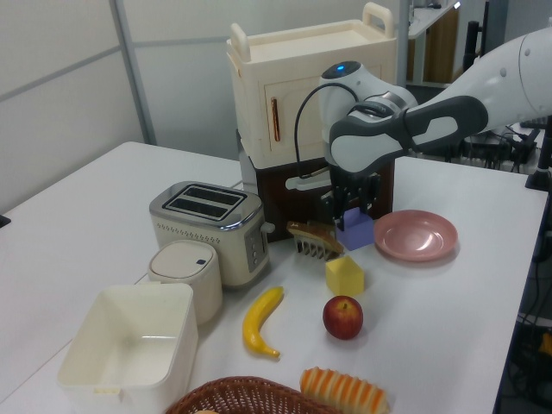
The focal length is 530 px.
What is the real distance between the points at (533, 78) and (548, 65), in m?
0.022
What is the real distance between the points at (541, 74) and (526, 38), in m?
0.061
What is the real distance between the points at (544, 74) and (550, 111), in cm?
5.7
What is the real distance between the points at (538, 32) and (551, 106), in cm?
9.5
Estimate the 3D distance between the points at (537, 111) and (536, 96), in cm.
2.8
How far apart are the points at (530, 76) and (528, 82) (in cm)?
0.8
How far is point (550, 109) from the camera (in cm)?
66.3
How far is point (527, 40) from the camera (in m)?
0.661
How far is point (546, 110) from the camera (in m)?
0.669
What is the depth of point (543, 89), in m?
0.643
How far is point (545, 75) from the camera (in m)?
0.635
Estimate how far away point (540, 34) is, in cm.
65.2
